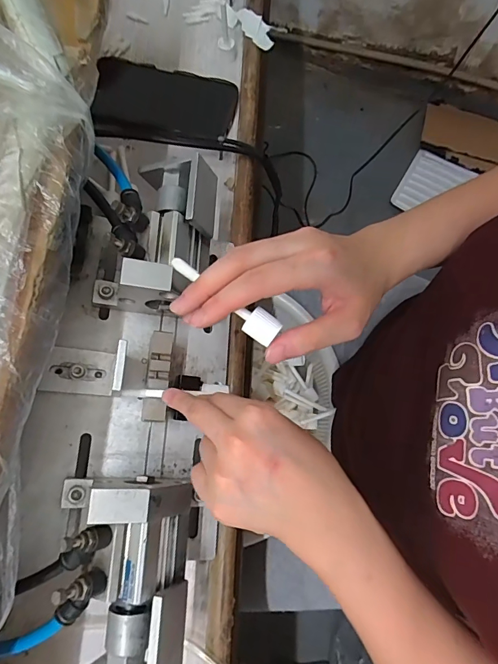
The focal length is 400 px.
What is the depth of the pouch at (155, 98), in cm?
44.9
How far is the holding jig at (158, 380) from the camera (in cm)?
31.5
